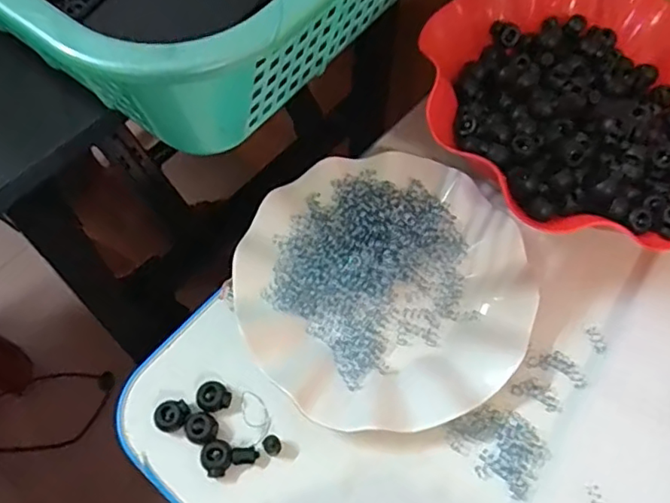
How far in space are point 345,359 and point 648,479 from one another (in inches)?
7.09

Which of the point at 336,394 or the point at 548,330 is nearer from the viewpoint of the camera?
the point at 336,394

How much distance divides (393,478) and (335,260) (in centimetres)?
13.7

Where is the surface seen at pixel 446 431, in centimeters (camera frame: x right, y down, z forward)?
(6.5, 10.5, 34.5)

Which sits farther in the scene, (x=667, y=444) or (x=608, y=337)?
(x=608, y=337)

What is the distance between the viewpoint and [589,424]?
344 millimetres

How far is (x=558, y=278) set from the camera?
396 mm

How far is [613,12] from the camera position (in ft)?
1.46

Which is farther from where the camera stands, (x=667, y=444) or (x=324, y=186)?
(x=324, y=186)

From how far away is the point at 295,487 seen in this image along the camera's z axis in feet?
1.09

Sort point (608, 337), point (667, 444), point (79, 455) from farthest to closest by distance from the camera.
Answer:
point (79, 455) > point (608, 337) > point (667, 444)

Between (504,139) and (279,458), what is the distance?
0.24 metres

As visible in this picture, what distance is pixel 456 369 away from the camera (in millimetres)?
351

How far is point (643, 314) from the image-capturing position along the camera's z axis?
0.38m

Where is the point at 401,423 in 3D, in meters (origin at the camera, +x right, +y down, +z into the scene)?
(0.037, 0.096, 0.329)

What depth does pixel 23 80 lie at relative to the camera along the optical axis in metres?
0.35

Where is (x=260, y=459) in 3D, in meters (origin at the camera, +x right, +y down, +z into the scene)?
(-0.043, 0.119, 0.337)

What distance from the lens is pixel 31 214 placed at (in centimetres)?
36.1

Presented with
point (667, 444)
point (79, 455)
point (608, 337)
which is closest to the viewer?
point (667, 444)

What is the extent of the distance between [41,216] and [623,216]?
358 mm

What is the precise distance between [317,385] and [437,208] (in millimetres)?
145

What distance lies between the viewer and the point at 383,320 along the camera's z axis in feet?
1.22

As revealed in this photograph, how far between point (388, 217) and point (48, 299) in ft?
2.84
